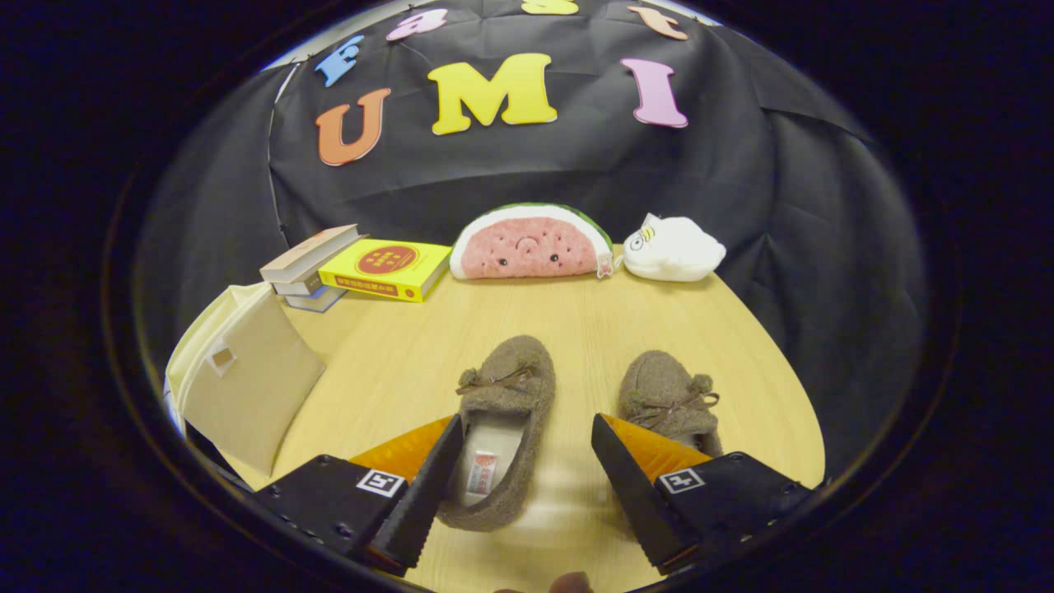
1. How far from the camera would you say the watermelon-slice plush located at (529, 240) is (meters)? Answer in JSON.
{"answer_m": 0.434}
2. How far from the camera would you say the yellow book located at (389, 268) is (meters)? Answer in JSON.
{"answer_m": 0.452}
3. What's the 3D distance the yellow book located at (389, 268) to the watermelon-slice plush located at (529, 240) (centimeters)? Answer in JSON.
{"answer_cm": 27.3}
